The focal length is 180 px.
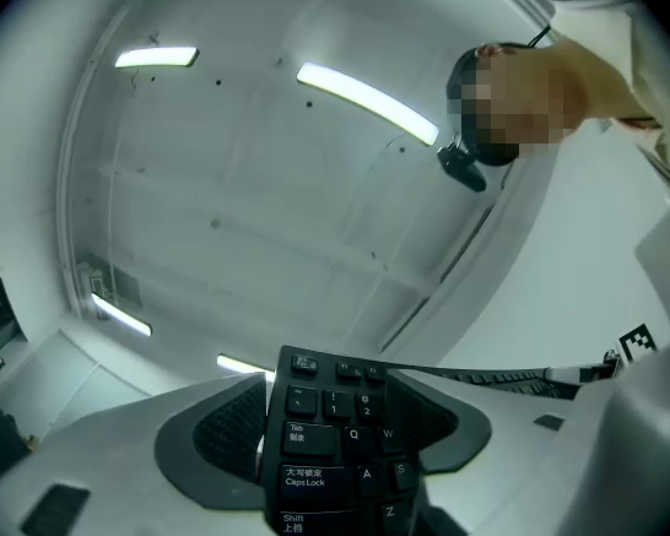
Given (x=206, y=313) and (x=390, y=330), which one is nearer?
(x=206, y=313)

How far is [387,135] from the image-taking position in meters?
1.72

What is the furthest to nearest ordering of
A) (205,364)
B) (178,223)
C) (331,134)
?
(205,364) → (178,223) → (331,134)

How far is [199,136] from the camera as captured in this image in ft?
5.02

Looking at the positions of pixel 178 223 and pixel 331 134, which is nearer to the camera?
pixel 331 134

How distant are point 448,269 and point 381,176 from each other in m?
1.50

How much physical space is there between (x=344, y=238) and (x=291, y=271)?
78.5 cm

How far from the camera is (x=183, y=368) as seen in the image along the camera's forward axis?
6.600ft

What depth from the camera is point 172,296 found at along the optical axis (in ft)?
7.45

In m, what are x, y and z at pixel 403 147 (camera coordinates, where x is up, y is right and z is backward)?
(1.309, 0.736, -1.783)

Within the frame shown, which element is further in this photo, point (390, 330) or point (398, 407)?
point (390, 330)

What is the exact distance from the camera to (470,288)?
1939 mm

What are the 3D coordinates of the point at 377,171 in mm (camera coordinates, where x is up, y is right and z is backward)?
(1054, 459, -1889)

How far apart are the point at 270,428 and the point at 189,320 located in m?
3.45

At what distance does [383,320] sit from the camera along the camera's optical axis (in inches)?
110.42

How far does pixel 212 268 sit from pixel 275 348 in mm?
1604

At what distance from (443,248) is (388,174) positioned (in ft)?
4.00

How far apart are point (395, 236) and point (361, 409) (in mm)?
2282

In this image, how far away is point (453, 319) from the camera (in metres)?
1.98

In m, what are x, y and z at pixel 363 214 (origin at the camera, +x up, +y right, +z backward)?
(0.617, 0.328, -2.075)

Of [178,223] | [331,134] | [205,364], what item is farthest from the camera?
[205,364]

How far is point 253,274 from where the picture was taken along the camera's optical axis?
2.30m

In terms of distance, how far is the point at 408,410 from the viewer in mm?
63
